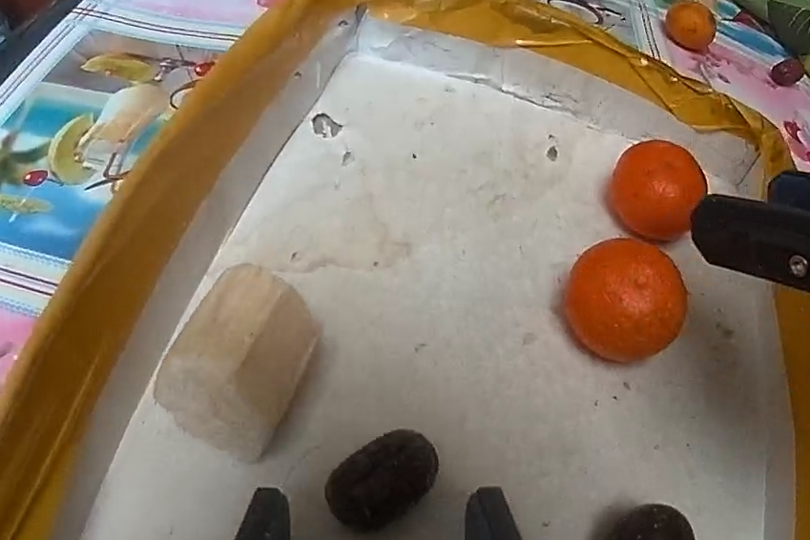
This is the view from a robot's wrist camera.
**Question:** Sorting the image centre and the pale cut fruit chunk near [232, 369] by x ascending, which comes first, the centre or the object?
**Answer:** the object

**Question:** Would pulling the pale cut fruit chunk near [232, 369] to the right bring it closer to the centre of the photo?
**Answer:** yes

